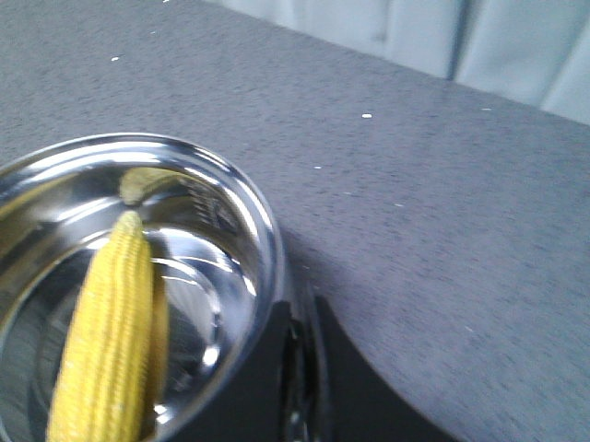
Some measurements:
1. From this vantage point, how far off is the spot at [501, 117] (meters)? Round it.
Approximately 0.51 m.
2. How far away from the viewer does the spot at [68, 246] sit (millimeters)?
About 353 mm.
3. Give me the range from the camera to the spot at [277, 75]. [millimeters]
The camera is 576 mm from the spot at [277, 75].
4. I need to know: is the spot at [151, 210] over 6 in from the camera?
yes
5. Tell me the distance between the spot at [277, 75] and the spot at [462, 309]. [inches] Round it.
About 14 in apart.
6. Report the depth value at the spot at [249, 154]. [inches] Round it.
Close to 20 in.
